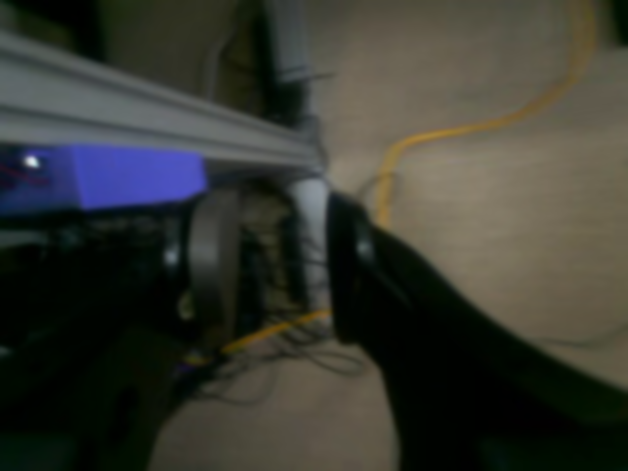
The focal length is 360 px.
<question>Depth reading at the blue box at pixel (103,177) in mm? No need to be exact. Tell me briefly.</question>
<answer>Approximately 223 mm.</answer>
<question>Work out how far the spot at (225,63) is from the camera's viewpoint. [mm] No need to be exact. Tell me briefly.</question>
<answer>Roughly 815 mm from the viewpoint.</answer>
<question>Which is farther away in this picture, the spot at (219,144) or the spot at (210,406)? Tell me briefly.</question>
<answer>The more distant is the spot at (210,406).</answer>
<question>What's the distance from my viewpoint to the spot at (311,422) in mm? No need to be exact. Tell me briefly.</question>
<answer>The spot at (311,422) sits about 923 mm away.</answer>
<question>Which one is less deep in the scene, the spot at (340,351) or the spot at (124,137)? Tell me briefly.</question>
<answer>The spot at (124,137), it seems.</answer>
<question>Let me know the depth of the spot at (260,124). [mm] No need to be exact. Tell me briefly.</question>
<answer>450 mm or so.</answer>
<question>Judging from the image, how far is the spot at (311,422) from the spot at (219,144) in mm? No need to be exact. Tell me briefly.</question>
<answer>I'd say 812 mm.</answer>
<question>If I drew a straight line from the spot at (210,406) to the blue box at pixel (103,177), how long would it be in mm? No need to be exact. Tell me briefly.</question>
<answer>The distance is about 930 mm.</answer>
